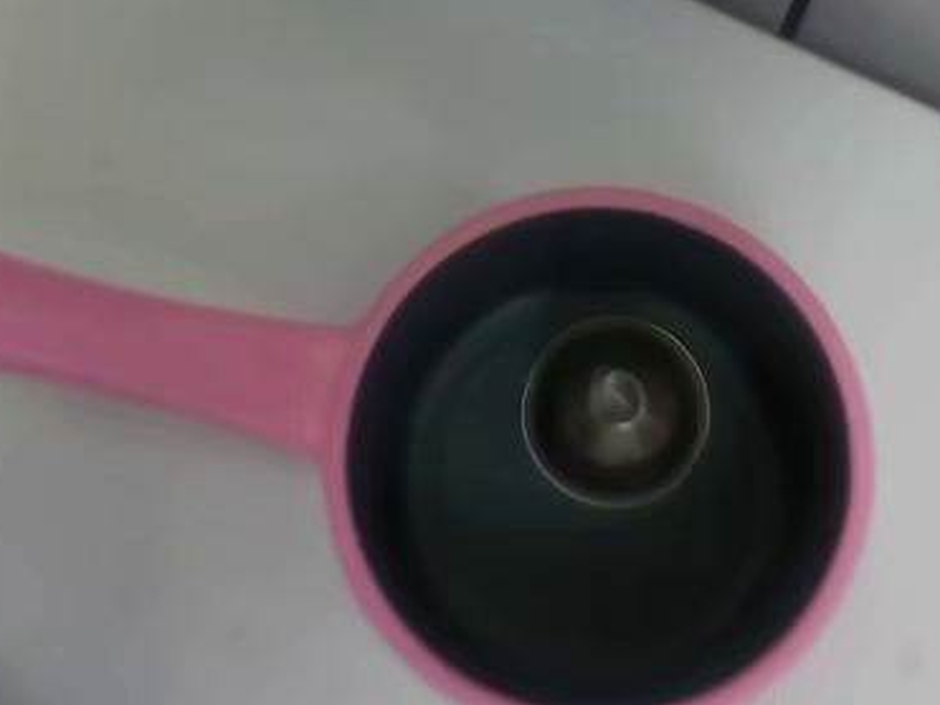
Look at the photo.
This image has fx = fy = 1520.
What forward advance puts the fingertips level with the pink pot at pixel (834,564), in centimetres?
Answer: 9.3 cm.
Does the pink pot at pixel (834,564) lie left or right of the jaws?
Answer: Right.
